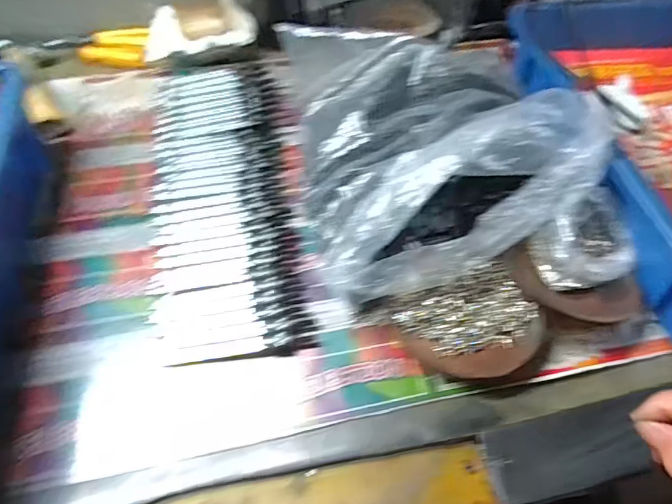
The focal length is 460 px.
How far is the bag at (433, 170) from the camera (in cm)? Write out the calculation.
Endpoints: (301, 152), (610, 152)
True size ~ 27.2 cm
Size in the image = 610 - 301 = 309 px
Depth = focal length * true size / size in the image = 460 * 27.2 / 309 = 40.5 cm
